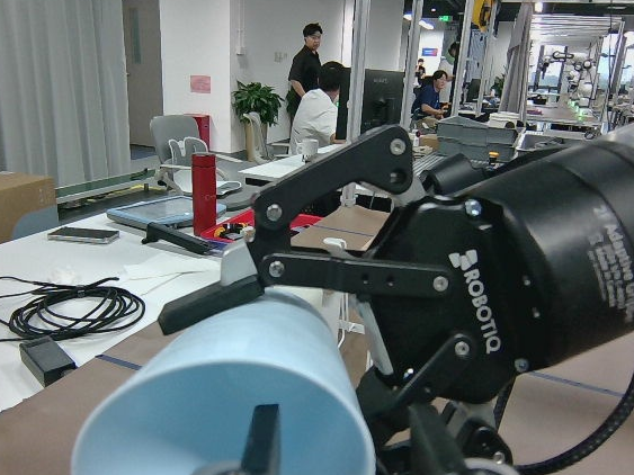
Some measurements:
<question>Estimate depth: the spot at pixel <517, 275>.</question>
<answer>roughly 18.0 cm</answer>
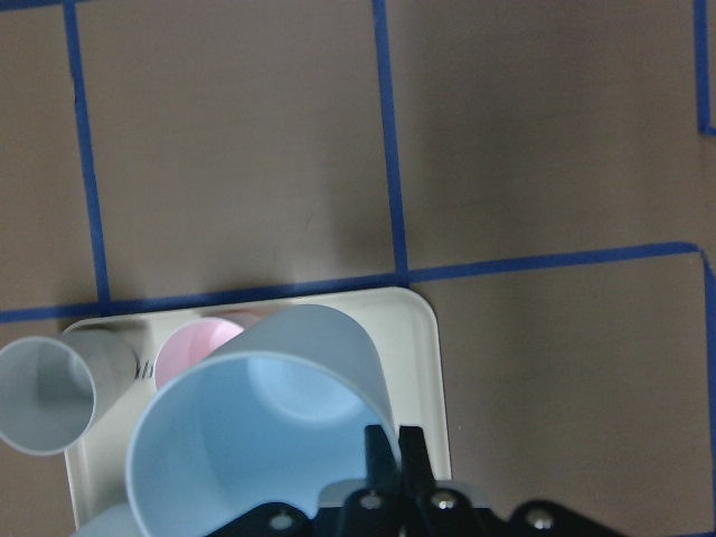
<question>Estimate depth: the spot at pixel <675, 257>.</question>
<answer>roughly 42.9 cm</answer>
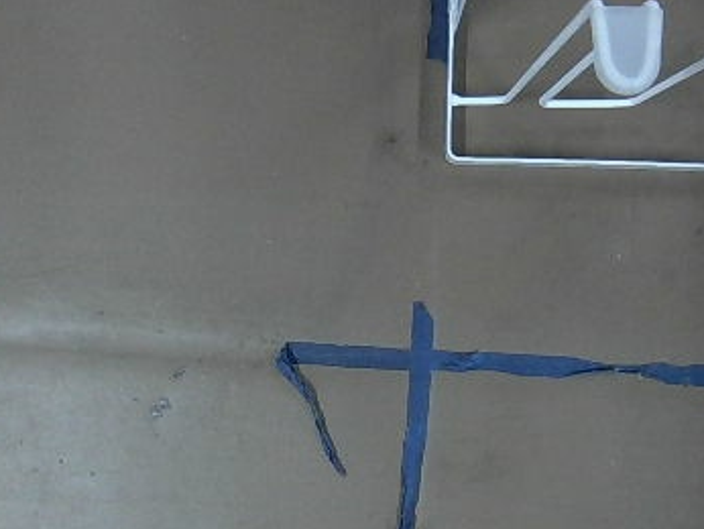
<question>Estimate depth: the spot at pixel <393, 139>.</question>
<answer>roughly 43.4 cm</answer>
